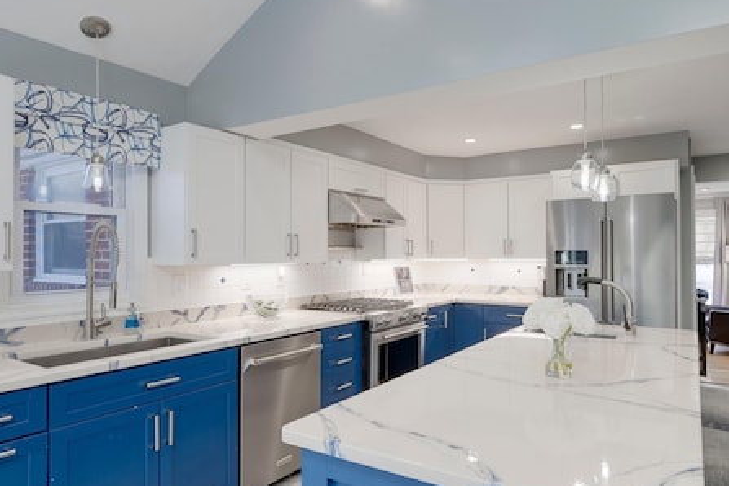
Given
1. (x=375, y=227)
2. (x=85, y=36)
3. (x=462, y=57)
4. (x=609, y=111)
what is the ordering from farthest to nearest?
(x=375, y=227), (x=609, y=111), (x=85, y=36), (x=462, y=57)

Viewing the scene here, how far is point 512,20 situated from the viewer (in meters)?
2.07

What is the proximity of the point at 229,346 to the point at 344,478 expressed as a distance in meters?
1.60

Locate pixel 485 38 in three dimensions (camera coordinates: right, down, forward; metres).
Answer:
(0.52, -0.88, 2.13)

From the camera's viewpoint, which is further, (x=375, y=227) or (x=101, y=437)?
(x=375, y=227)

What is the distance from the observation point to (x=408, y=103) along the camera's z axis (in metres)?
2.53

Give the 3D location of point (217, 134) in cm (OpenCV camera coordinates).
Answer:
(-88, -65, 310)

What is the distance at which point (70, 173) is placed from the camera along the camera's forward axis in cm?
282

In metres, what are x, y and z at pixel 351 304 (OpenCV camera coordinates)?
(-0.10, 0.50, 4.14)

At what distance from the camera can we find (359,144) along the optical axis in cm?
449

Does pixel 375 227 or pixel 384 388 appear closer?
pixel 384 388

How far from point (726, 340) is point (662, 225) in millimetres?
4000

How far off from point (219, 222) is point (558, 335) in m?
2.11

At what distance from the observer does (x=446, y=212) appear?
5.41m

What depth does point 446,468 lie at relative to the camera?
108 centimetres

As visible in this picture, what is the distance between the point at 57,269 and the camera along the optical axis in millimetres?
2776

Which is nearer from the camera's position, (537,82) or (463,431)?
(463,431)

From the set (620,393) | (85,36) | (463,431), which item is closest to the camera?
(463,431)

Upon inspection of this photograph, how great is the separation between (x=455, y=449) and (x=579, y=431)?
0.37m

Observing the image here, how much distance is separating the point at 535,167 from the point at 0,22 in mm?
4340

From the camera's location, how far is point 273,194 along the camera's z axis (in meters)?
3.49

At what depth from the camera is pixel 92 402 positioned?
7.07ft

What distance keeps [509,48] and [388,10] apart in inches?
26.4
